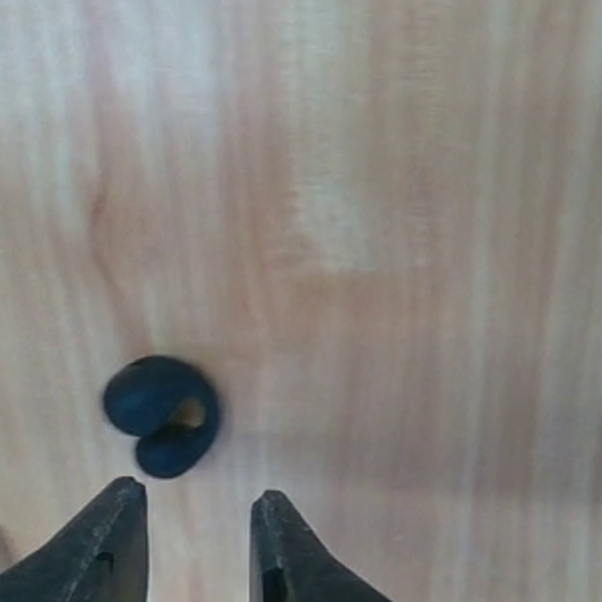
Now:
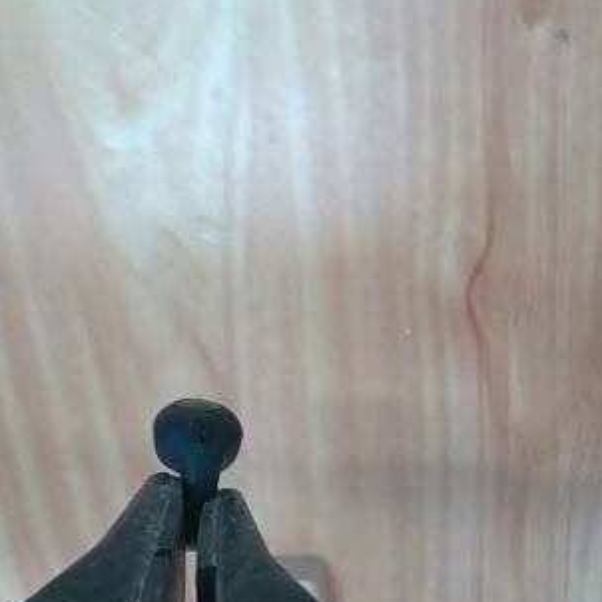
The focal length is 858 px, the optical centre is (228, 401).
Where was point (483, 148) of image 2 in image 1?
[83, 66]
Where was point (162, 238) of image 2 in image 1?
out of view
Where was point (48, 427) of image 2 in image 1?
out of view
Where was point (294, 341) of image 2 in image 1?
out of view
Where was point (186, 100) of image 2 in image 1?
out of view
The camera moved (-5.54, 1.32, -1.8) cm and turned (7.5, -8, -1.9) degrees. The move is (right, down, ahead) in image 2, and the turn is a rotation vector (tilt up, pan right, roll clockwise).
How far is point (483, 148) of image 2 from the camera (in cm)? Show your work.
Match in image 1: (83, 66)
Lens distortion: small
With the camera's turn undone = (83, 66) rotated by (-7.5, 8, 1.9) degrees = (216, 191)
Parallax in x = 216 − 483 = -267 px
Pixels from centre = 216 − 228 = -12 px
Depth = (focal length × move right − pixels from centre × move ahead) / parallax = (858 × (-5.54) − (-12) × (-1.8)) / (-267) = (-4753.32 − 21.6) / (-267) = -4774.92 / (-267) = 17.9 cm
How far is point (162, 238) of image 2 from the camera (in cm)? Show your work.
Match in image 1: out of view, so can't triangulate
Estimated depth ≈ 20.9 cm
